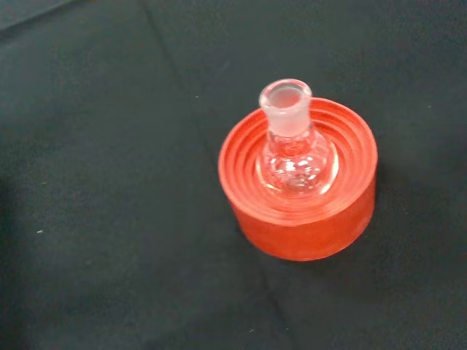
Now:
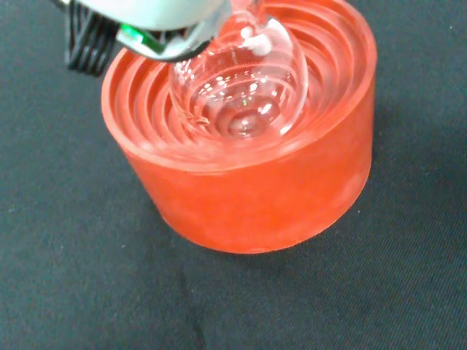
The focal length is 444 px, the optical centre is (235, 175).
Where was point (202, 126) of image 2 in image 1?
[277, 188]
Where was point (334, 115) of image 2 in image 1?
[353, 193]
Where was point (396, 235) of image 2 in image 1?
[387, 251]
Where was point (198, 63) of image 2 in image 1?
[276, 157]
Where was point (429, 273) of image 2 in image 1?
[404, 273]
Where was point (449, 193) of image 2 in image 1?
[419, 226]
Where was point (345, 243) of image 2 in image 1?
[358, 256]
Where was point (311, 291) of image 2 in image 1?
[339, 283]
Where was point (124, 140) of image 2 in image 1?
[237, 202]
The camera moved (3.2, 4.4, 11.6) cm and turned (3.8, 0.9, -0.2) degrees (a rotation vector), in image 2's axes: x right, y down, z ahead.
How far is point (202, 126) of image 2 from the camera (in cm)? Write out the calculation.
Match in image 1: (277, 188)
Lens distortion: small
With the camera's turn undone = (277, 188) rotated by (-3.8, -0.9, 0.2) degrees = (270, 218)
Disparity in y = 218 - 126 = 92 px
Pixels from centre = 218 - 175 = 43 px
Depth = (focal length * move down - pixels from centre * move ahead) / disparity = (444 * 4.4 - 43 * 11.6) / 92 = (1953.6 - 498.8) / 92 = 1454.8 / 92 = 15.8 cm
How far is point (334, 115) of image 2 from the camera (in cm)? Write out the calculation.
Match in image 1: (353, 193)
Lens distortion: small
With the camera's turn undone = (353, 193) rotated by (-3.8, -0.9, 0.2) degrees = (346, 223)
Disparity in y = 223 - 115 = 108 px
Pixels from centre = 223 - 175 = 48 px
Depth = (focal length * move down - pixels from centre * move ahead) / disparity = (444 * 4.4 - 48 * 11.6) / 108 = (1953.6 - 556.8) / 108 = 1396.8 / 108 = 12.9 cm
